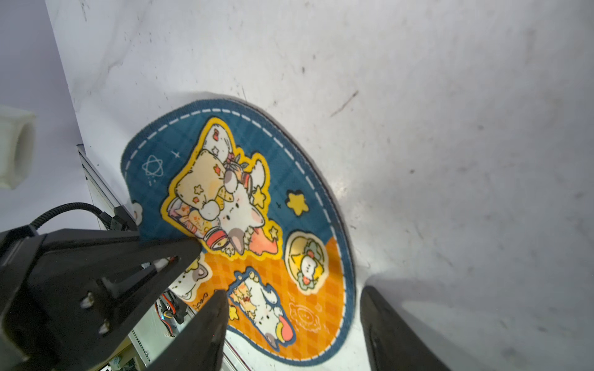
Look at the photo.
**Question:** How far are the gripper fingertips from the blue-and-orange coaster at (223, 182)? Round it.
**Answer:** 7 cm

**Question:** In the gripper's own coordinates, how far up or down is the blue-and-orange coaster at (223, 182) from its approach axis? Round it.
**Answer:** up by 3 cm

